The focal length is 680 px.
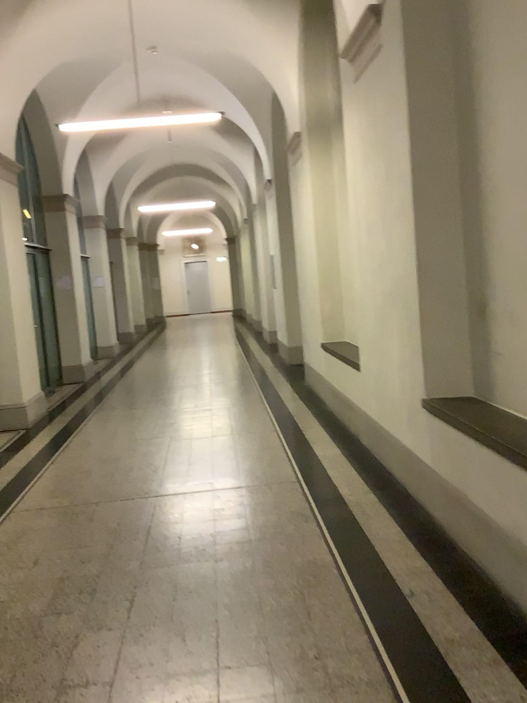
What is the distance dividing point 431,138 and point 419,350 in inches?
46.7

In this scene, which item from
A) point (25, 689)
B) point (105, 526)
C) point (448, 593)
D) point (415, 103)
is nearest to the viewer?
point (25, 689)

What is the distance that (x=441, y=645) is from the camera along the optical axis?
8.80 feet

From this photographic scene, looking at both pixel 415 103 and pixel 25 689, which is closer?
pixel 25 689

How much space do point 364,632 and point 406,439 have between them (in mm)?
1765

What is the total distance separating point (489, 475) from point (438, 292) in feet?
3.83

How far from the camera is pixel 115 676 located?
8.66ft

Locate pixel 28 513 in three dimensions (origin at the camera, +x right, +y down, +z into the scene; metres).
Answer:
(-1.58, 1.09, 4.62)

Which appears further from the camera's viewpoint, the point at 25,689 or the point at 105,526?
the point at 105,526

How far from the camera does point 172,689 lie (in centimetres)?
253

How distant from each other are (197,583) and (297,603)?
0.54m

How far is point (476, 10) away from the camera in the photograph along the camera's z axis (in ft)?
10.9

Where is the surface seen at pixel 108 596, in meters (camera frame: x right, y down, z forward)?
(-0.74, 1.17, 3.31)

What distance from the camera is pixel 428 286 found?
3877 millimetres

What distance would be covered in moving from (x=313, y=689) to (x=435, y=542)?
143cm

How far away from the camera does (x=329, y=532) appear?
3902 millimetres

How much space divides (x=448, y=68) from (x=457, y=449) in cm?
204

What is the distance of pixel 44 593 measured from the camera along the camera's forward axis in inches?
134

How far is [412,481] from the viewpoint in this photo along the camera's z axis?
4.41 metres

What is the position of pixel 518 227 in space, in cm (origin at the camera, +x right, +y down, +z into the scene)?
(116, -56, 312)

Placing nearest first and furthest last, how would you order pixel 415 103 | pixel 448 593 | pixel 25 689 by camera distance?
pixel 25 689
pixel 448 593
pixel 415 103

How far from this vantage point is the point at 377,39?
13.6 feet

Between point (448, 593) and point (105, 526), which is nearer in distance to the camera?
point (448, 593)
